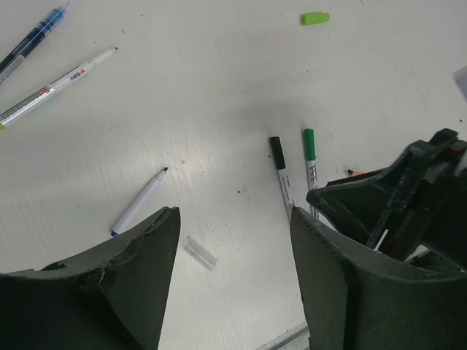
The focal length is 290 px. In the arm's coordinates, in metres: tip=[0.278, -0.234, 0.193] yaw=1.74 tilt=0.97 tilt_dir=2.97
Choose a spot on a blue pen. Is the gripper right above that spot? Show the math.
Blue pen: pixel (17, 56)
Spot straight below the gripper: (165, 197)
Error right in the image: about -0.131 m
Error up in the image: about 0.124 m
Image right, in the arm's axes = (cos(yaw), sin(yaw)) = (cos(1.74), sin(1.74)) = (-0.168, 0.986)
Image up, in the arm's axes = (-sin(yaw), cos(yaw)) = (-0.986, -0.168)
Move = error right * image right + error up * image up = -0.131 * (-0.168, 0.986) + 0.124 * (-0.986, -0.168) = (-0.100, -0.150) m
Target = tip + move = (0.278, -0.234) + (-0.100, -0.150) = (0.178, -0.384) m
Length of the move = sqrt((-0.100)^2 + (-0.150)^2) = 0.180 m
Lined up (within 0.02 m)? 0.180 >= 0.02, so no
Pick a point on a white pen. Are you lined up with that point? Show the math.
White pen: pixel (274, 141)
Spot straight below the gripper: (165, 197)
Error right in the image: about 0.130 m
Error up in the image: about 0.066 m
Image right, in the arm's axes = (cos(yaw), sin(yaw)) = (cos(1.74), sin(1.74)) = (-0.168, 0.986)
Image up, in the arm's axes = (-sin(yaw), cos(yaw)) = (-0.986, -0.168)
Move = error right * image right + error up * image up = 0.130 * (-0.168, 0.986) + 0.066 * (-0.986, -0.168) = (-0.087, 0.117) m
Target = tip + move = (0.278, -0.234) + (-0.087, 0.117) = (0.191, -0.117) m
Length of the move = sqrt((-0.087)^2 + 0.117^2) = 0.146 m
Lined up (within 0.02 m)? 0.146 >= 0.02, so no
